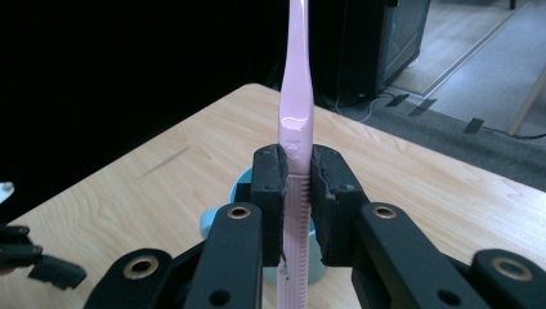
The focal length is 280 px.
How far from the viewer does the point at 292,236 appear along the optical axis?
99 mm

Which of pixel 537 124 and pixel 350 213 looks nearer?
pixel 350 213

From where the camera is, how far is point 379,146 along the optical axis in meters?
0.387

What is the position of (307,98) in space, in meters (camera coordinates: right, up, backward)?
(0.012, 0.019, -0.093)

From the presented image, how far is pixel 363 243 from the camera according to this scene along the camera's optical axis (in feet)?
0.236

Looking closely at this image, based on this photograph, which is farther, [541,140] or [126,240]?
[541,140]

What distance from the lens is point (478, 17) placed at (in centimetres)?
227.7

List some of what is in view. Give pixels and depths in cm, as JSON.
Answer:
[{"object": "pink toothbrush", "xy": [296, 121], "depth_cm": 9.3}]

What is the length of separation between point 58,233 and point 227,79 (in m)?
0.897

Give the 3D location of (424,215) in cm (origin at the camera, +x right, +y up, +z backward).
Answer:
(16.4, -6.5, -29.9)

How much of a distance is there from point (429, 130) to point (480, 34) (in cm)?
130.8

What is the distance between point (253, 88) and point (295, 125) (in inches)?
18.93

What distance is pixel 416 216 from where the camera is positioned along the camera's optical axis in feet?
0.979

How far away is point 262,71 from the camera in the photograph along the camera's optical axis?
4.251 feet

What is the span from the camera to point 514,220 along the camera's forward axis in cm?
28.1

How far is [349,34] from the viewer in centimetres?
134.0

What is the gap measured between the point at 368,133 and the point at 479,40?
2203mm
